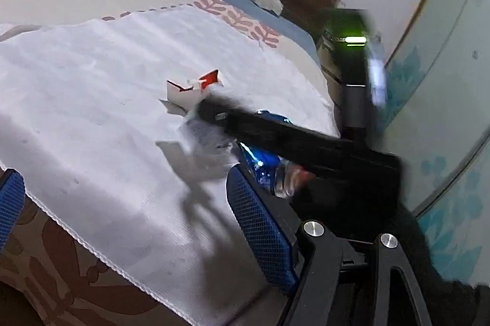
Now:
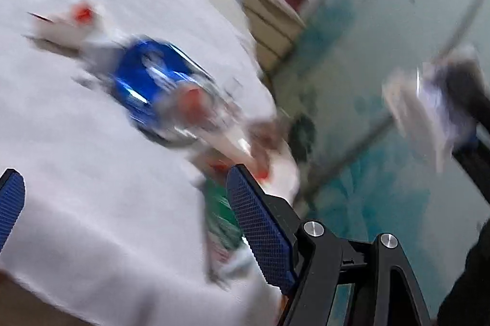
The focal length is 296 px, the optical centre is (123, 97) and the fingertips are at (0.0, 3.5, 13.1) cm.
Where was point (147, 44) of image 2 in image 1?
[263, 115]
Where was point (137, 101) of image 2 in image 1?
[255, 162]
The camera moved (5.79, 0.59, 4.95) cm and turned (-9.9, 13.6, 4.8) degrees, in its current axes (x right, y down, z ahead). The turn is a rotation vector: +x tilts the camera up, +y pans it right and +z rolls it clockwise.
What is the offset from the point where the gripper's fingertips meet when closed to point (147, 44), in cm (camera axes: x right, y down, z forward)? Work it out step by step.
In image 1: (263, 115)
Lens distortion: too large to triangulate
Depth ≈ 28.4 cm
Right of the camera = (x - centre x) * depth / focal length = (147 - 123) * 28.4 / 296 = 2.3 cm
Down from the camera = (y - centre y) * depth / focal length = (44 - 97) * 28.4 / 296 = -5.1 cm
From the fingertips = (right, down, depth) - fingertips = (2.3, -5.1, 28.4) - (0.0, 3.5, 13.1) = (2.3, -8.6, 15.3) cm
If I closed now, would that point be between the fingertips? no
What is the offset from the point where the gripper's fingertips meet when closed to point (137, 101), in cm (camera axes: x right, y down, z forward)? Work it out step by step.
In image 1: (255, 162)
Lens distortion: too large to triangulate
Depth ≈ 25.7 cm
Right of the camera = (x - centre x) * depth / focal length = (137 - 123) * 25.7 / 296 = 1.2 cm
Down from the camera = (y - centre y) * depth / focal length = (101 - 97) * 25.7 / 296 = 0.3 cm
From the fingertips = (right, down, depth) - fingertips = (1.2, 0.3, 25.7) - (0.0, 3.5, 13.1) = (1.2, -3.2, 12.6) cm
If I closed now, would that point be between the fingertips? no
